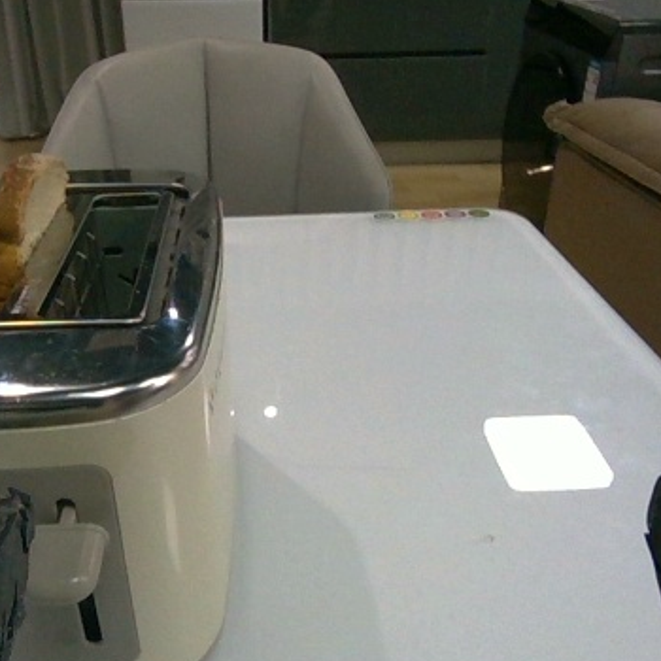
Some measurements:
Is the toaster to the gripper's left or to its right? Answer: Left!
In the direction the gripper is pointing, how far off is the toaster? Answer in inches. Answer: About 5.2 inches along the axis.
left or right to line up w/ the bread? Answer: It's left for the bread.
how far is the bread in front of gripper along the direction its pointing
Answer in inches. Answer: About 9.7 inches, forward only.
